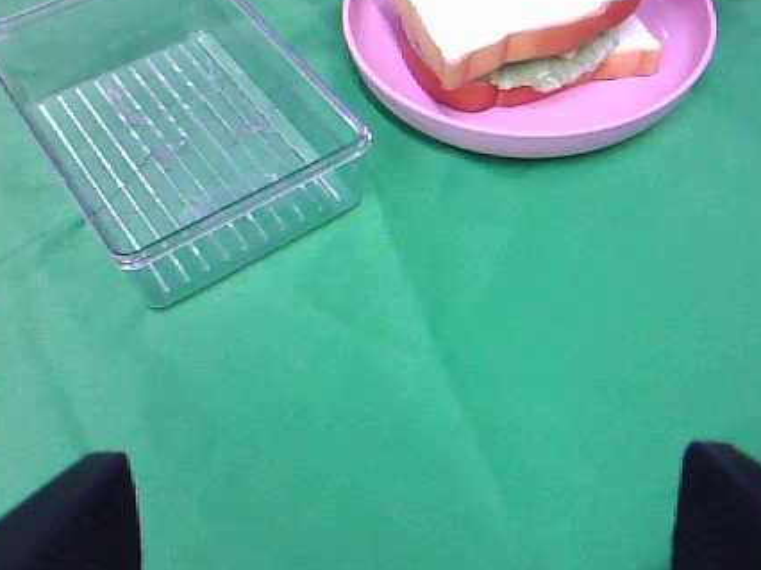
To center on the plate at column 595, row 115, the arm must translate right.
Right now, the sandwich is 40.0 cm from the gripper tips.
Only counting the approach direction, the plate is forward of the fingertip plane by 38.6 cm.
